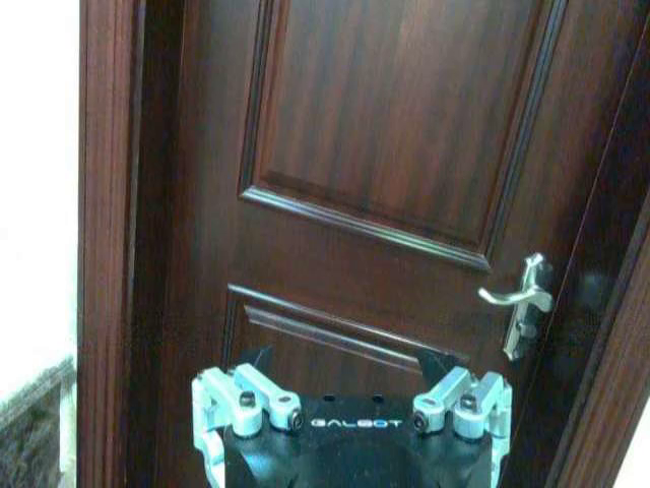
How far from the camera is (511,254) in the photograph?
543 mm

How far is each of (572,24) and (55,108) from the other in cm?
74.4

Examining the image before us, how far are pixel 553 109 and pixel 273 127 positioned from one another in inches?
16.91

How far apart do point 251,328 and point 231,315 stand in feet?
0.13

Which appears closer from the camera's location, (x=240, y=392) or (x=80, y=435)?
(x=240, y=392)

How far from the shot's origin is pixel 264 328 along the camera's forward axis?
0.60m

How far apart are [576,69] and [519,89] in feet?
0.26

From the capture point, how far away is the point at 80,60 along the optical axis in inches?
17.07

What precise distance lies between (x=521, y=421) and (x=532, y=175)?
0.32 metres

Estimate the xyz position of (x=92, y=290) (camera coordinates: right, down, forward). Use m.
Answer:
(-0.355, 0.050, 0.488)

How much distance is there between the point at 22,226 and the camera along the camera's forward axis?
1.607 feet

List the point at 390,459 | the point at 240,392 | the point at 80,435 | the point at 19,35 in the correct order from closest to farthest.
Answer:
the point at 390,459 → the point at 240,392 → the point at 19,35 → the point at 80,435

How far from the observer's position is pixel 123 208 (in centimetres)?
46.4

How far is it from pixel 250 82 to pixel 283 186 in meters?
0.13

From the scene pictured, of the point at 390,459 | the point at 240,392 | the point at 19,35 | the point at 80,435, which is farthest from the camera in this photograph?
the point at 80,435

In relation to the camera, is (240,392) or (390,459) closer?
(390,459)

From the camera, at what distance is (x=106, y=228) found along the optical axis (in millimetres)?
470

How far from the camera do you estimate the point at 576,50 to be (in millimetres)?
485

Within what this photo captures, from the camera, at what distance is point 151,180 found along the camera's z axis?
1.629ft

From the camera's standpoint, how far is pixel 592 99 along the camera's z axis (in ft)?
1.62

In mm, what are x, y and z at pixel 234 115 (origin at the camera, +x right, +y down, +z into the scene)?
(-158, -158, 536)

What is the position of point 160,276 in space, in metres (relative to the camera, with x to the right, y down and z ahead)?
(-0.292, 0.039, 0.564)

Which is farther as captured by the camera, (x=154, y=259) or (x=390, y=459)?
(x=154, y=259)
